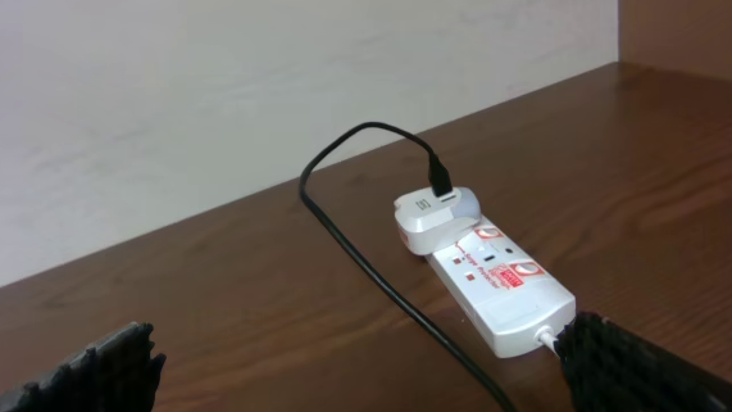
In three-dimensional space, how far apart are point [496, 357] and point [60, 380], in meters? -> They're about 0.264 meters apart.
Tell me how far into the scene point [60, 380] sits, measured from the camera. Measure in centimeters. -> Somewhere near 6.8 centimeters.
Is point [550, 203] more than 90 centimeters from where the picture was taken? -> no
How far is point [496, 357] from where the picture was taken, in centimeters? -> It's 28.1 centimeters away.
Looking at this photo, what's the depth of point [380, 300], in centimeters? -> Depth: 35.3 centimeters.
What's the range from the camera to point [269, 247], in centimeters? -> The camera is 47.5 centimeters from point [269, 247].
